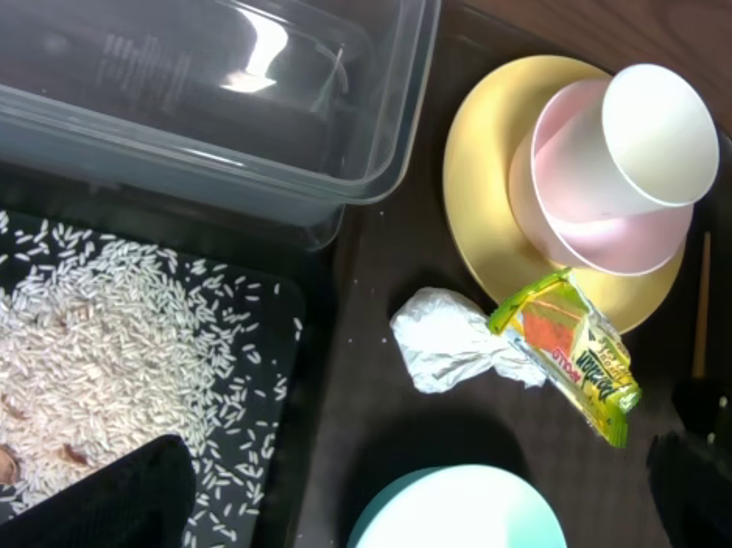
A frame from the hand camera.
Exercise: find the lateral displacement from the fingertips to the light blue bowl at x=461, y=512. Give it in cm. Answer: Right: 2.4 cm
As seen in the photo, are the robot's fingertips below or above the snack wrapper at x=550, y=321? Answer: Below
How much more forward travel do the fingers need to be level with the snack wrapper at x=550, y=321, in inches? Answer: Approx. 6.7 in
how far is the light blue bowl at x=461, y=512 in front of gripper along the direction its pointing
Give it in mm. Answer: Approx. 120 mm
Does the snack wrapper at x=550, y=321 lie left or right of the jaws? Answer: Right
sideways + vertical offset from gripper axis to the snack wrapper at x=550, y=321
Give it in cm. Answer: Right: 7.3 cm / down: 7.1 cm
